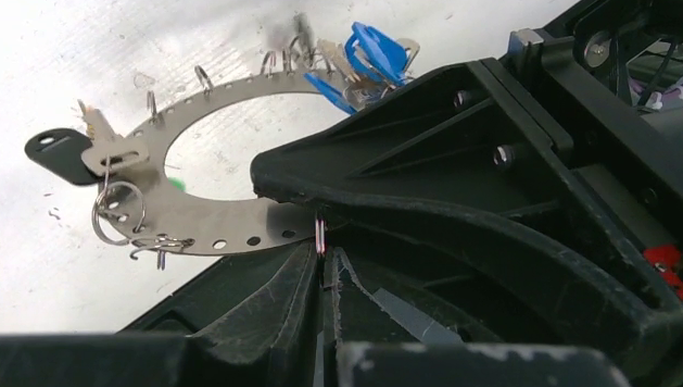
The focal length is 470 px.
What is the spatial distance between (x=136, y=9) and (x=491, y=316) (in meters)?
0.272

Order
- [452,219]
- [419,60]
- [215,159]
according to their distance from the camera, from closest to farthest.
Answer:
[452,219] → [215,159] → [419,60]

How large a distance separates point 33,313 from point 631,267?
0.395 meters

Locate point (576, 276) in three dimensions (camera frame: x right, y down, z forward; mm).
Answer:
(48, 17, 95)

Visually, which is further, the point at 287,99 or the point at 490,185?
the point at 287,99

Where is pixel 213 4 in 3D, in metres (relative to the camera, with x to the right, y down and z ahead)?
(-0.082, -0.120, 0.301)

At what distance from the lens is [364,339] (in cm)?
7.7

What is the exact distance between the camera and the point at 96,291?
36.0cm

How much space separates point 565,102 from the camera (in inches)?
5.18

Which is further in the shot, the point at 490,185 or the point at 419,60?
the point at 419,60

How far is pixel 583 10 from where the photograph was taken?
394 millimetres

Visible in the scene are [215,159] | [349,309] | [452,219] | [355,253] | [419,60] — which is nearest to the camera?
[349,309]

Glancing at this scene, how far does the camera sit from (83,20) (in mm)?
280

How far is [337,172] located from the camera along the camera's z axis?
14.8 cm

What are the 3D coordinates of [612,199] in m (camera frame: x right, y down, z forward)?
(0.064, 0.001, 0.110)

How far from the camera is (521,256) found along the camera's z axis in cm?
10.6

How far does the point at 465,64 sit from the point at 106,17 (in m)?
0.234

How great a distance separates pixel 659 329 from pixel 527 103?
7.1 centimetres

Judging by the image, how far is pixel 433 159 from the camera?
14.4 centimetres

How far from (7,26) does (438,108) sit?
259 mm

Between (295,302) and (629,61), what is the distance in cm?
47.0

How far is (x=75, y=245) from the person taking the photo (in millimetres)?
338

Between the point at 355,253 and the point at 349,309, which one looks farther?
the point at 355,253
